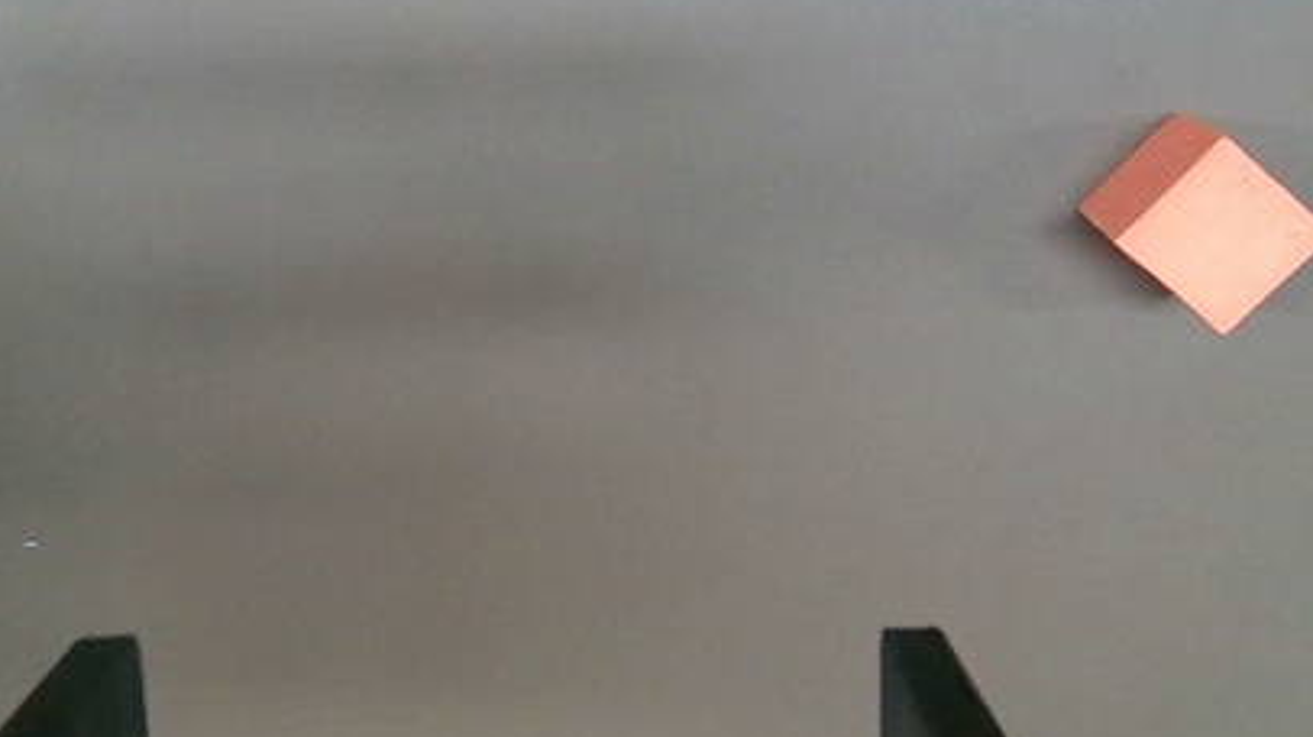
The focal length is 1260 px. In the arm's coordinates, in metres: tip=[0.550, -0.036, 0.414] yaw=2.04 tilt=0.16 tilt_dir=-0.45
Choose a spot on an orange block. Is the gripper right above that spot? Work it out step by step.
Orange block: at (1191, 205)
Going straight down, the gripper lands at: (681, 130)
Gap right in the image ≈ 0.209 m
Gap up in the image ≈ -0.022 m
Image right, in the arm's axes = (cos(yaw), sin(yaw)) = (cos(2.04), sin(2.04)) = (-0.452, 0.892)
Image up, in the arm's axes = (-sin(yaw), cos(yaw)) = (-0.892, -0.452)
Move = gap right × image right + gap up × image up = 0.209 × (-0.452, 0.892) + (-0.022) × (-0.892, -0.452) = (-0.075, 0.196) m
New position = tip + move = (0.550, -0.036) + (-0.075, 0.196) = (0.475, 0.160) m
Length of the move = √((-0.075)² + 0.196²) = 0.210 m
Lined up (within 0.02 m)? 0.210 ≥ 0.02, so no
